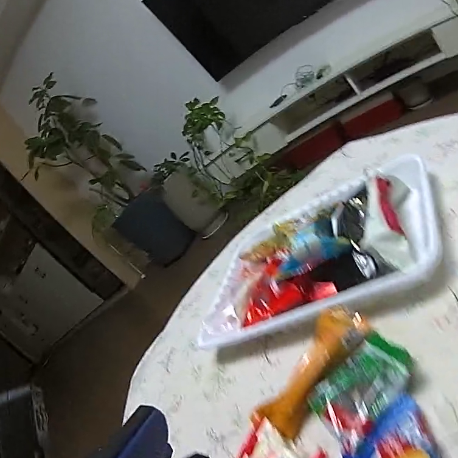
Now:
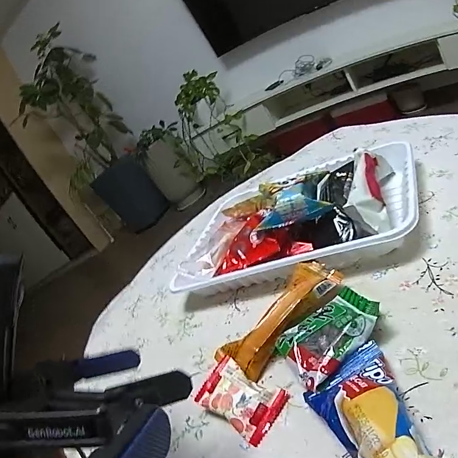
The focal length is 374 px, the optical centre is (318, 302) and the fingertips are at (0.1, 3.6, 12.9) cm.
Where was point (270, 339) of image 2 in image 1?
[302, 398]
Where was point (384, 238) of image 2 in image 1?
[407, 274]
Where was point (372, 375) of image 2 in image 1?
[407, 434]
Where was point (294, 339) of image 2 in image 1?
[326, 396]
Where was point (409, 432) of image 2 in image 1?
out of view
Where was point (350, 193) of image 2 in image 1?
[366, 223]
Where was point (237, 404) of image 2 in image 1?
out of view
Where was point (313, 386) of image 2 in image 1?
[350, 448]
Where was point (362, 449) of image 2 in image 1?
out of view
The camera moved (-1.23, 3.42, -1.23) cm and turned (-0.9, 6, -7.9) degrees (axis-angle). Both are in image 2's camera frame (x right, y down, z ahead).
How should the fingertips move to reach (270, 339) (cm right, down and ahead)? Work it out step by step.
In image 1: (302, 398)
Lens distortion: small
With the camera's turn undone = (302, 398) rotated by (0.9, -6, 7.9) degrees = (250, 387)
Parallax in y = 387 - 339 = 48 px
Pixels from centre = 387 - 302 = 85 px
Depth = (focal length × move down - pixels from centre × move ahead) / parallax = (374 × 3.42 - 85 × (-1.23)) / 48 = (1279.08 - (-104.55)) / 48 = 1383.63 / 48 = 28.8 cm
Right of the camera = (x - centre x) × depth / focal length = (270 - 318) × 28.8 / 374 = -3.7 cm
Down from the camera = (y - centre y) × depth / focal length = (339 - 302) × 28.8 / 374 = 2.8 cm
Offset = (right, down, depth) - fingertips = (-3.7, 2.8, 28.8) - (0.1, 3.6, 12.9) = (-3.8, -0.8, 15.9) cm
Between the fingers? no
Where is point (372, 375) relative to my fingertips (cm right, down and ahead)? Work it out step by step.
In image 1: (407, 434)
Lens distortion: too large to triangulate
Depth ≈ 21.4 cm
Right of the camera ≈ 3.2 cm
Down from the camera ≈ 4.3 cm
Offset = (right, down, depth) - fingertips = (3.2, 4.3, 21.4) - (0.1, 3.6, 12.9) = (3.1, 0.7, 8.5) cm
Between the fingers? no
